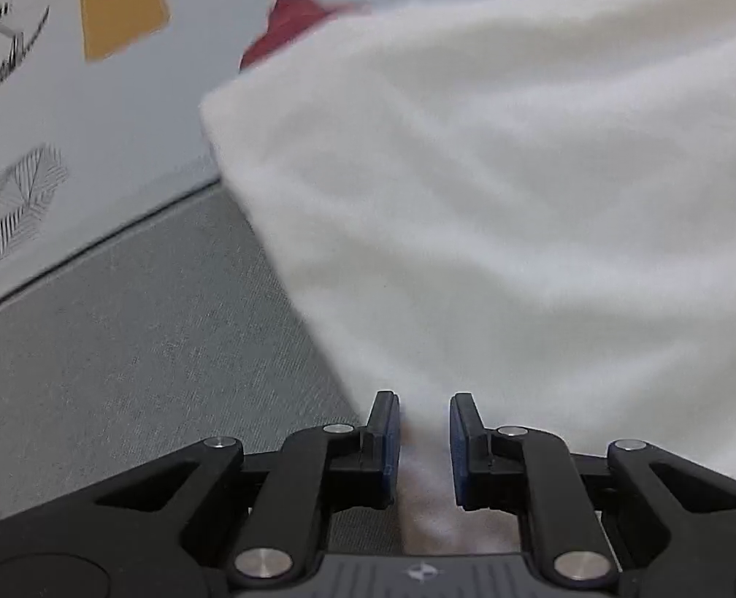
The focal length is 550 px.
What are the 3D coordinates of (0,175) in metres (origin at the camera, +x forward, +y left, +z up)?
(0.248, 0.208, 0.065)

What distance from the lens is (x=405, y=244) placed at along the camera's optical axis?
0.593ft

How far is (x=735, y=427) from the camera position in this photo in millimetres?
160

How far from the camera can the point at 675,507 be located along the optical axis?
0.226 feet

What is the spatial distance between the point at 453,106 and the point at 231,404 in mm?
140

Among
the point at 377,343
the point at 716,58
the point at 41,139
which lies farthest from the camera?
the point at 41,139

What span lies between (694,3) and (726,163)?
4.15 inches

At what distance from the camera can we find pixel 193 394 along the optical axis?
20.1 cm

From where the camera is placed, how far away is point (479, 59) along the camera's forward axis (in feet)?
0.665

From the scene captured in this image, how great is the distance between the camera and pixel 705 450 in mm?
159

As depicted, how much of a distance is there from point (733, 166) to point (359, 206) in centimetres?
15.6

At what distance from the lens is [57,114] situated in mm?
257

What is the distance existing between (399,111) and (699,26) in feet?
0.556

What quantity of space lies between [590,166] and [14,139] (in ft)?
0.985

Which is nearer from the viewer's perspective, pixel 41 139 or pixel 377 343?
pixel 377 343

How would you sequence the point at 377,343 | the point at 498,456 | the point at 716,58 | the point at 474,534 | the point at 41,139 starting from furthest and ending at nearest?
the point at 41,139, the point at 716,58, the point at 377,343, the point at 474,534, the point at 498,456

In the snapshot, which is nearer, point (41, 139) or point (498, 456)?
point (498, 456)

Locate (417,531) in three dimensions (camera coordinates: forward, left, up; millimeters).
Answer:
(155, -14, -71)

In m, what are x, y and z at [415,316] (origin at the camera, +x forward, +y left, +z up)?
(0.178, -0.015, -0.006)

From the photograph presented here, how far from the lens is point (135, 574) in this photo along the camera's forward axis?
2.31 inches

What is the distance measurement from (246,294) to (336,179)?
59 mm

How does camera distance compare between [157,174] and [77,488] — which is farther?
[157,174]

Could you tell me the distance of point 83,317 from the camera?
0.216 meters
